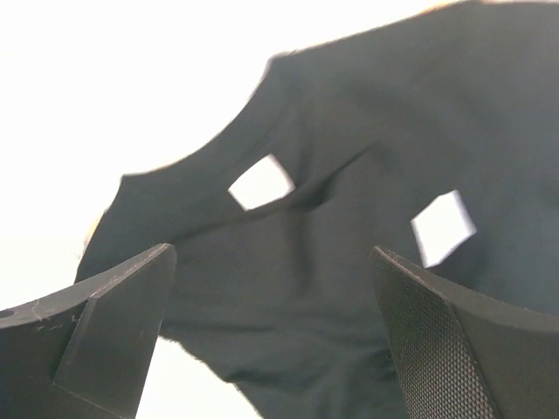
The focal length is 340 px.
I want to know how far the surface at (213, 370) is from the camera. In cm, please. 25.8 cm
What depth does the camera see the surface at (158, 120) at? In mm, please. 215 mm
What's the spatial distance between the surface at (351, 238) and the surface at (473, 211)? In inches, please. 5.0 in
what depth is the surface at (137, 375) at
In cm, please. 11.3 cm
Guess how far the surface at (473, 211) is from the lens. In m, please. 0.310 m
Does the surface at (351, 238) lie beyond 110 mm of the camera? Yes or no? yes
